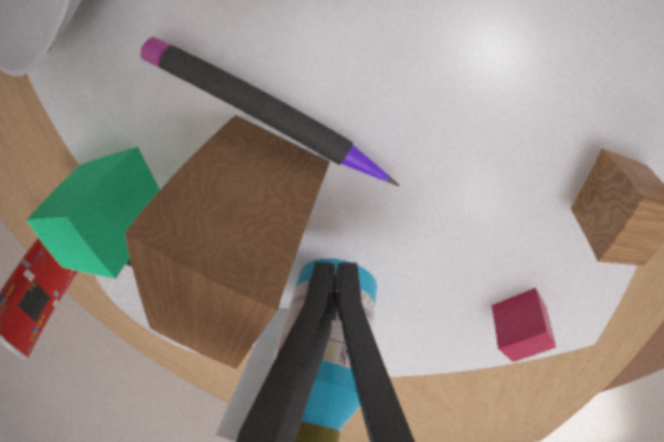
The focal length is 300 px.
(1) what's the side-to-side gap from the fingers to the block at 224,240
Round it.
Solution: I'd say 3 cm to the left.
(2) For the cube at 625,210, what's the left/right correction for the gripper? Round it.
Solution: About 11 cm to the right.
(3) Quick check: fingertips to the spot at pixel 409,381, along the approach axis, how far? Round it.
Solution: Roughly 3 cm.
